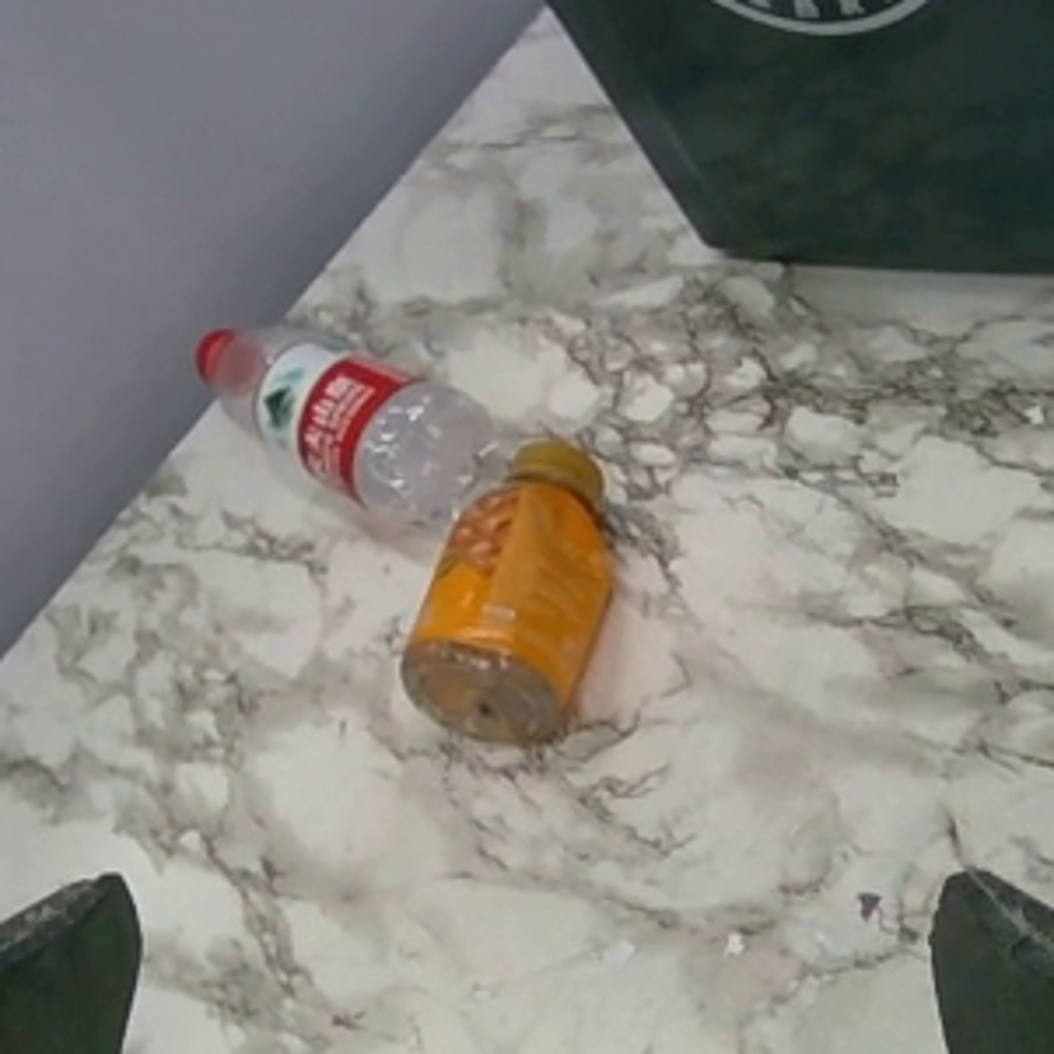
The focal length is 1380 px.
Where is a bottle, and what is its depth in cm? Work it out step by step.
Pixel: (379, 432)
Opposite edges: (311, 474), (369, 358)
Span in pixels = sqrt((369 - 311)^2 + (474 - 358)^2) = 130 px
True span ≈ 5.7 cm
Depth = focal length * true span / span in pixels = 1380 * 5.7 / 130 = 60.5 cm
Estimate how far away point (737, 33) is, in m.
0.478
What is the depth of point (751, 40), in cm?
47.7
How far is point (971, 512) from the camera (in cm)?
48.8
